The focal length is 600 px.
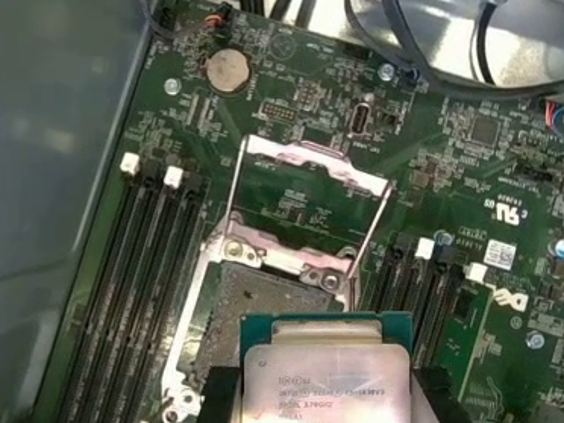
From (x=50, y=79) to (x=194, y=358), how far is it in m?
0.144

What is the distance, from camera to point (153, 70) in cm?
28.2

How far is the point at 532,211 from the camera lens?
0.276 meters

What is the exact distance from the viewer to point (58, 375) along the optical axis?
0.287m

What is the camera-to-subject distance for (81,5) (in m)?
0.201

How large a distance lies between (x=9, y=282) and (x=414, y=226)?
0.171 meters

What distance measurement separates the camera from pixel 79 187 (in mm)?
262

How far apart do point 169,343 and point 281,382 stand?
138 millimetres

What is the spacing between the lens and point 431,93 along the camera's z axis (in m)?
0.277

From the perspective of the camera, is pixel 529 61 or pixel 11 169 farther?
pixel 529 61

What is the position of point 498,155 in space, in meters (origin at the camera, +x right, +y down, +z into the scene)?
(0.100, -0.026, 0.276)

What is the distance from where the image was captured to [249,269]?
275 millimetres

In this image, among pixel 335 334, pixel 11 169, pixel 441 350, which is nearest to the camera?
pixel 335 334

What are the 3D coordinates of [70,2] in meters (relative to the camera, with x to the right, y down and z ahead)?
(-0.069, -0.068, 0.192)

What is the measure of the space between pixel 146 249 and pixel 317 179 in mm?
86

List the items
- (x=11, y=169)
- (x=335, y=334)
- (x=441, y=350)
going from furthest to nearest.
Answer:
1. (x=441, y=350)
2. (x=11, y=169)
3. (x=335, y=334)

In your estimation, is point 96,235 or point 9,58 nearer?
point 9,58

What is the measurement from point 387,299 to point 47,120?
0.163 metres

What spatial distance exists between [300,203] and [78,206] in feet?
0.326

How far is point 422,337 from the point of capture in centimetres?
27.6

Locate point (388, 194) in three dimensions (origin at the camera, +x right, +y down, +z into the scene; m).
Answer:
(0.049, -0.008, 0.273)

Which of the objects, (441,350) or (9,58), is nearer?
(9,58)

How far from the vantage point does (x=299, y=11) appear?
0.293 meters
